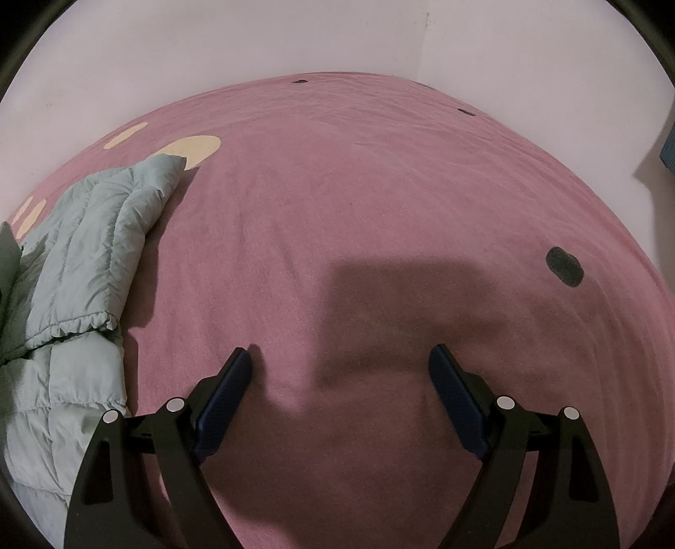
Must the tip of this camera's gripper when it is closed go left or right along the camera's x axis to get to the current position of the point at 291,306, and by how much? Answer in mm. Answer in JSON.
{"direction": "left", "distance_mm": 25}

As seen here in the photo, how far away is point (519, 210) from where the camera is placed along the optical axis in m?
0.190

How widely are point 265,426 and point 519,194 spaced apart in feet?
0.945

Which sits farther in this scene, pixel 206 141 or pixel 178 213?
pixel 206 141

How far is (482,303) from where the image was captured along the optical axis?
0.419ft

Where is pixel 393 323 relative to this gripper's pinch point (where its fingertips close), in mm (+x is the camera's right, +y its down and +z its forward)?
(23, -18, -11)

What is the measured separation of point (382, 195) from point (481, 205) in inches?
3.38

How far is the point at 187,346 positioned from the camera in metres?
0.104

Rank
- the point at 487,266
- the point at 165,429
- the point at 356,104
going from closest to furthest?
the point at 165,429 → the point at 487,266 → the point at 356,104

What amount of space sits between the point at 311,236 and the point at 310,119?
0.223m

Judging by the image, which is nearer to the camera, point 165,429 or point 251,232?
point 165,429

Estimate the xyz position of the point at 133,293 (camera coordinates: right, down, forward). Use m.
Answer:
(-0.125, 0.005, 0.118)

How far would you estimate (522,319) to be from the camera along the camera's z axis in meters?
0.122

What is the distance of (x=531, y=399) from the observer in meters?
0.094

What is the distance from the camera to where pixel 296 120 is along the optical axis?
27.5 centimetres

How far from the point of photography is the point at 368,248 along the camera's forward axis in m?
0.146

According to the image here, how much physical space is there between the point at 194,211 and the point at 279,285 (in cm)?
10.0

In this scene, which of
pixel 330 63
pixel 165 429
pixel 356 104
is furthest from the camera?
pixel 330 63

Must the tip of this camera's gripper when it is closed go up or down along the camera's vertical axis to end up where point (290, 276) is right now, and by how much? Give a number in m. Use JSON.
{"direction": "up", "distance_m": 0.041}

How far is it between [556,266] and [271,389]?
0.691 ft

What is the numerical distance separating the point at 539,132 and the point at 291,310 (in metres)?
0.579

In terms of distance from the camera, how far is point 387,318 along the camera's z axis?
0.120 m

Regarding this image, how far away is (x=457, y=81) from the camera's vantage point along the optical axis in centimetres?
47.6

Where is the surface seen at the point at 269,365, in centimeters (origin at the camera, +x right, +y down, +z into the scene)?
(-3.1, 3.4, 10.3)

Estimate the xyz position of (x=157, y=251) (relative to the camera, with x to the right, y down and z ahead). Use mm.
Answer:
(-122, -22, 138)

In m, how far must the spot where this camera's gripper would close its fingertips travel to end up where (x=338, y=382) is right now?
0.029

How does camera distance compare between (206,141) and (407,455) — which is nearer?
(407,455)
